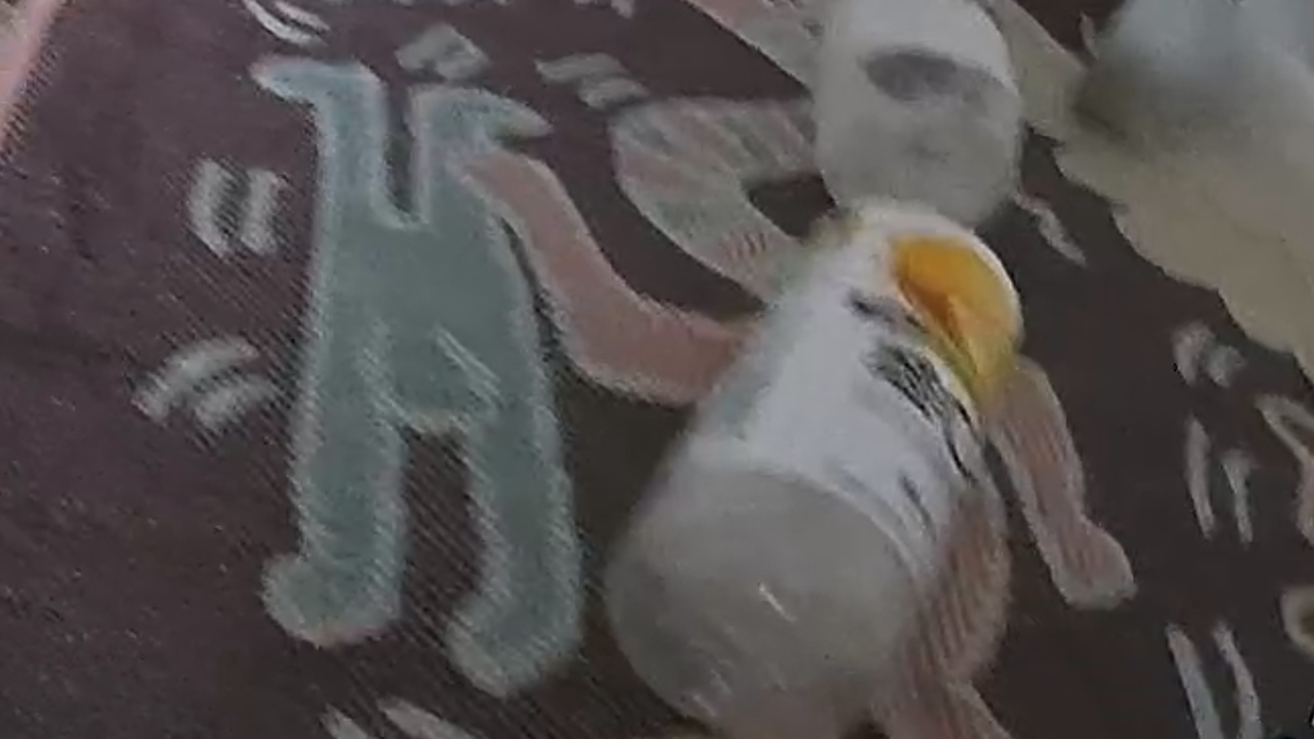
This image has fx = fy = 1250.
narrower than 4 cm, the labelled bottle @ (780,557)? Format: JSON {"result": false}
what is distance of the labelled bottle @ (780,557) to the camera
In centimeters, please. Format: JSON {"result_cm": 23.7}
